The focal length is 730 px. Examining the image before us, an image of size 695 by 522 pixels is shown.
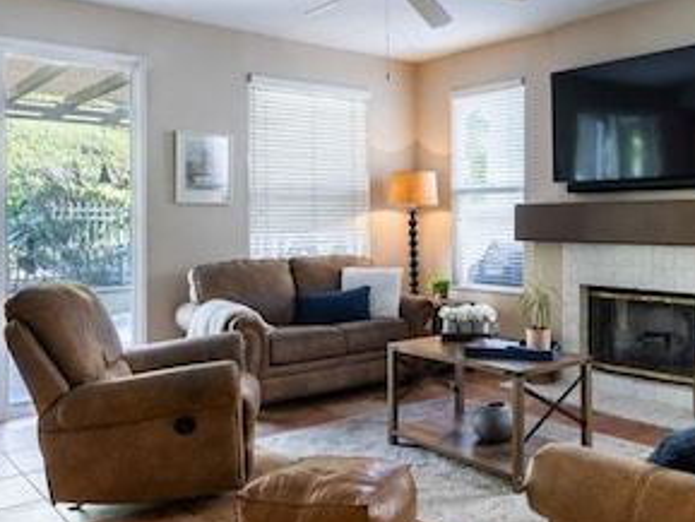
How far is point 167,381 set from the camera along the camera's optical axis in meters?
3.13

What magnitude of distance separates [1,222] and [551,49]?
3911 mm

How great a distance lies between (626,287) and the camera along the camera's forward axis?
479 cm

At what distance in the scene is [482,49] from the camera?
5921 millimetres

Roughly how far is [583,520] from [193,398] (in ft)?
6.11

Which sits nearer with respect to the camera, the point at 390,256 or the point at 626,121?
the point at 626,121

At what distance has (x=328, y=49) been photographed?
6.14 metres

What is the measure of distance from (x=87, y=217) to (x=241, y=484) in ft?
8.77

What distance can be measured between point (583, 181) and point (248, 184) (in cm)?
255

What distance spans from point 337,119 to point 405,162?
2.53 ft

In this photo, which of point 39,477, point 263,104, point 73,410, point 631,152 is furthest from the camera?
point 263,104

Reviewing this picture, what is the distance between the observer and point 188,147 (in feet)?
18.0

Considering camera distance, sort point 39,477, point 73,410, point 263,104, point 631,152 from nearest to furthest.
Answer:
point 73,410 < point 39,477 < point 631,152 < point 263,104

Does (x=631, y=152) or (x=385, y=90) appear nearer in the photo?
(x=631, y=152)

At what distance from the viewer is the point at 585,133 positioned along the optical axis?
16.2ft

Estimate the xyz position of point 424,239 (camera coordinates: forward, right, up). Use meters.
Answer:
(6.59, 0.73, 0.20)

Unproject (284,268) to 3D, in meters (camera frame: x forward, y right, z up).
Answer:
(5.60, -0.43, -0.05)

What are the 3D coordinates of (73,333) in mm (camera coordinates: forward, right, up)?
(3263, -1110, -298)

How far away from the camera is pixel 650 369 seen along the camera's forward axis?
477 cm

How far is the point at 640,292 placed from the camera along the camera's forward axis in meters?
4.74

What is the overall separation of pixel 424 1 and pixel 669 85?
6.26 feet

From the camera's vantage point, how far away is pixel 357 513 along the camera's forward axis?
2.17 m

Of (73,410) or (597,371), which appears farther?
(597,371)
